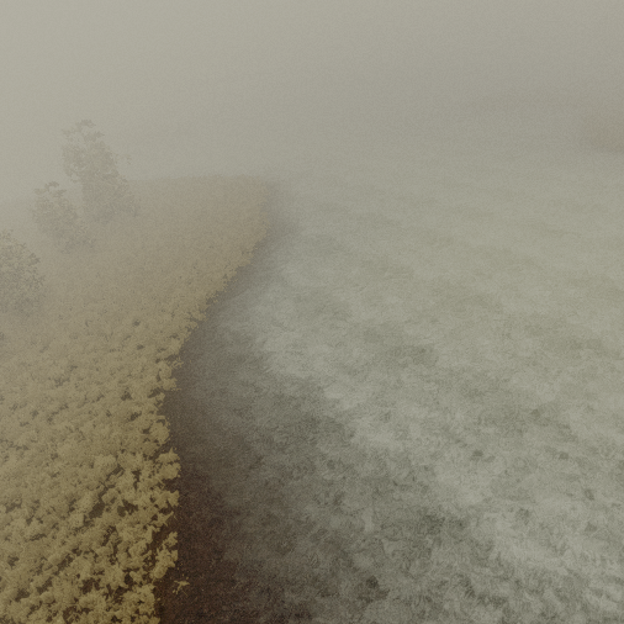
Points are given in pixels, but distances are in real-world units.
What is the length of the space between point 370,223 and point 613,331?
16.7 metres

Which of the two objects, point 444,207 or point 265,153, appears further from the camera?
point 265,153

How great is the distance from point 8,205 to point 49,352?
107 feet

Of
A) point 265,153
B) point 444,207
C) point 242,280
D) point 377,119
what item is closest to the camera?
point 242,280

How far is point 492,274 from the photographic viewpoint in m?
21.7

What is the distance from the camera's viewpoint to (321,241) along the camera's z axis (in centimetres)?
2714

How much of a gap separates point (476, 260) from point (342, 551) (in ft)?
58.6

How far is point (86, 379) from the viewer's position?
17338 mm

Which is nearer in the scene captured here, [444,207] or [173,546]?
[173,546]

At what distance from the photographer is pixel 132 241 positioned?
29.8m

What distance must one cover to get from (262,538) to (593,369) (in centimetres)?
1361

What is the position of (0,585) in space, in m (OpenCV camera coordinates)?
(-8.15, 7.12, 11.22)

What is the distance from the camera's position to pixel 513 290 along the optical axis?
20.2m

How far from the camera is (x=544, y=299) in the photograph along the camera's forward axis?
760 inches

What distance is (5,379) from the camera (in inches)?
720

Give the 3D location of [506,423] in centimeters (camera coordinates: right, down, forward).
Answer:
(674, 382, 1363)

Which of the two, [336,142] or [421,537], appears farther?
[336,142]

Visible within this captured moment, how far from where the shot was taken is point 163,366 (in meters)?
17.6

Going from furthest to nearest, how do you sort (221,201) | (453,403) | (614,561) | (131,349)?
(221,201) → (131,349) → (453,403) → (614,561)

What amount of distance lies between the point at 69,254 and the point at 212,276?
1280 centimetres

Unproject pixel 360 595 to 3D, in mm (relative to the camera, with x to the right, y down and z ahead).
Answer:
(1217, 6902, 10095)
